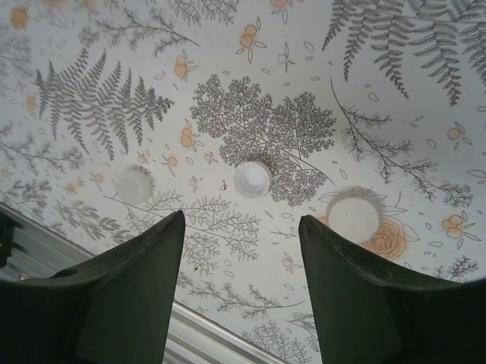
Q1. Figure out whether the small white cap @ (134, 183) lies left or right of the hand.
A1. left

Q2. Report the distance the small white cap @ (134, 183) lies ahead of the fingertips along the gripper's heading. Measure in centimeters.
A2. 9.2 centimeters

